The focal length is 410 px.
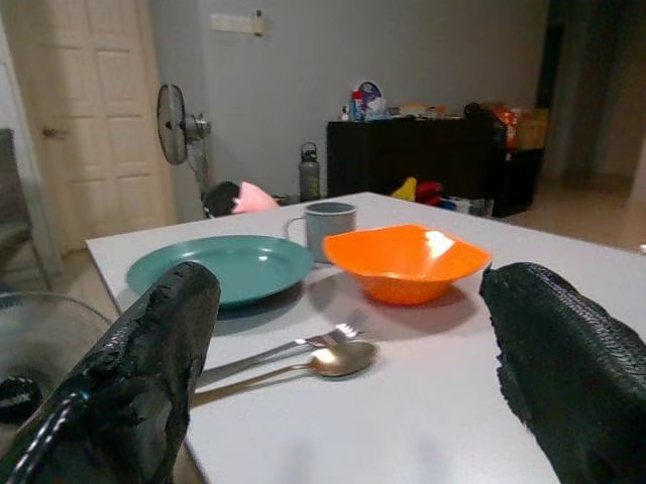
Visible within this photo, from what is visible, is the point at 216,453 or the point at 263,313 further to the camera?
the point at 263,313

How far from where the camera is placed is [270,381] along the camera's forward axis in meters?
0.347

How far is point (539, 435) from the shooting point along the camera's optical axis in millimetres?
82

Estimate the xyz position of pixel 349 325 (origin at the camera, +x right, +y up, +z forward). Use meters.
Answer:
(0.028, -0.093, 0.434)

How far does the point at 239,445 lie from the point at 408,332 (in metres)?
0.206

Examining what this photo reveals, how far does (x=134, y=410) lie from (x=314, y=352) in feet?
1.013

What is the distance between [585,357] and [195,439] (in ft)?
0.943

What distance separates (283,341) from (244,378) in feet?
0.213

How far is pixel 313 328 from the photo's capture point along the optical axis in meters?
0.427

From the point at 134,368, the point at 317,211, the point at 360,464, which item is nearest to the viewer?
the point at 134,368

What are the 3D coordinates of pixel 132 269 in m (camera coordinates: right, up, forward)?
(-0.236, -0.040, 0.505)

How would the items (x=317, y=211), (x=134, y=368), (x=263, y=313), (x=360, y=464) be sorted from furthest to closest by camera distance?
1. (x=317, y=211)
2. (x=263, y=313)
3. (x=360, y=464)
4. (x=134, y=368)

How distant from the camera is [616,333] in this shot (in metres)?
0.068

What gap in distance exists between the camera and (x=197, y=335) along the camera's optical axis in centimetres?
8.2

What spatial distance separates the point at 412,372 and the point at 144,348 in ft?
1.085

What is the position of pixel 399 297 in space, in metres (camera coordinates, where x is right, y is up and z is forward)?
(0.084, -0.067, 0.458)

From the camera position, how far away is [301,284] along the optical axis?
0.533m

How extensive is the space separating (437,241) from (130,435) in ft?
1.688

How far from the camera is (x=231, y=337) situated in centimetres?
41.1

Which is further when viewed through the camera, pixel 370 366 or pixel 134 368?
pixel 370 366

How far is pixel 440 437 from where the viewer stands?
28.9 centimetres

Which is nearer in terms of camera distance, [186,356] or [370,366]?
[186,356]

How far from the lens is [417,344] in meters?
0.400
